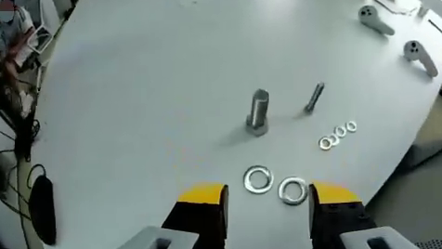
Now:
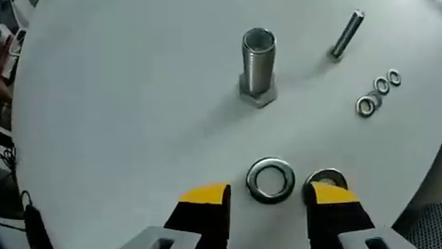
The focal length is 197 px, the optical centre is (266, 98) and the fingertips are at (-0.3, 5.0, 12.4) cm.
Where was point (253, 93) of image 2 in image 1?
[254, 126]
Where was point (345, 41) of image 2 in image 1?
[314, 101]
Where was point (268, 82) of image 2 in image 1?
[263, 121]
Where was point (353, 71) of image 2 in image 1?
[320, 120]
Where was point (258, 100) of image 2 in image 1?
[256, 131]
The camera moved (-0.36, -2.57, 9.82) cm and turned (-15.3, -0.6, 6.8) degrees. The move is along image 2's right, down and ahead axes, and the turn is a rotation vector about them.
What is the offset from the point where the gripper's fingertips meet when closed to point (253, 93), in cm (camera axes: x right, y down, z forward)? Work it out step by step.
In image 1: (254, 126)
Lens distortion: small
With the camera's turn undone = (254, 126) rotated by (15.3, 0.6, -6.8) degrees = (256, 74)
Parallax in y = 74 − 93 = -19 px
Pixels from centre = 74 − 98 = -24 px
Depth = (focal length × move down − pixels from centre × move ahead) ÷ parallax = (197 × (-2.57) − (-24) × 9.82) ÷ (-19) = (-506.29 − (-235.68)) ÷ (-19) = -270.61 ÷ (-19) = 14.2 cm
Right of the camera = (x − centre x) × depth ÷ focal length = (253 − 266) × 14.2 ÷ 197 = -0.9 cm
Down from the camera = (y − centre y) × depth ÷ focal length = (93 − 98) × 14.2 ÷ 197 = -0.4 cm
From the fingertips = (right, down, depth) − fingertips = (-0.9, -0.4, 14.2) − (-0.3, 5.0, 12.4) = (-0.6, -5.4, 1.8) cm
Between the fingers? no
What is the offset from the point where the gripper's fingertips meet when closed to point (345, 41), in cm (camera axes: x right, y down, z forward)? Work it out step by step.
In image 1: (314, 101)
Lens distortion: too large to triangulate
Depth by eye ≈ 15.7 cm
Right of the camera ≈ 6.9 cm
Down from the camera ≈ -5.0 cm
From the fingertips = (right, down, depth) − fingertips = (6.9, -5.0, 15.7) − (-0.3, 5.0, 12.4) = (7.2, -10.0, 3.3) cm
Between the fingers? no
